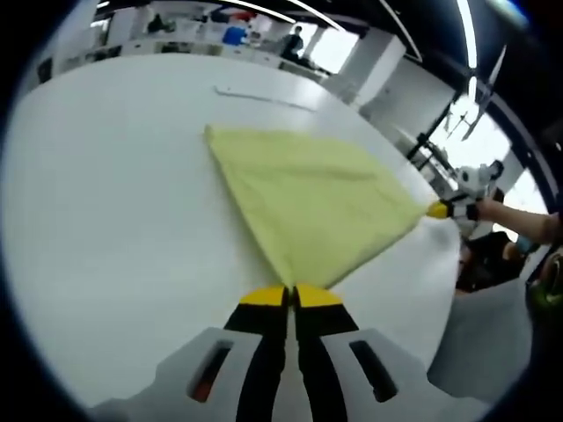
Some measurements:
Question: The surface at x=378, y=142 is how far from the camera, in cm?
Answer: 57.9 cm

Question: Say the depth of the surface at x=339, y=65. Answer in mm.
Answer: 3730 mm

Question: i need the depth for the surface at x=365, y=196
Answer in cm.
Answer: 25.8 cm

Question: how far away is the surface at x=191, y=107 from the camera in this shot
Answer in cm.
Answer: 23.5 cm

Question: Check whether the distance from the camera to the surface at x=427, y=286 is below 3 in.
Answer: Nope

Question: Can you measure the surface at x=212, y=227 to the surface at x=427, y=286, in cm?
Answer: 29.2 cm

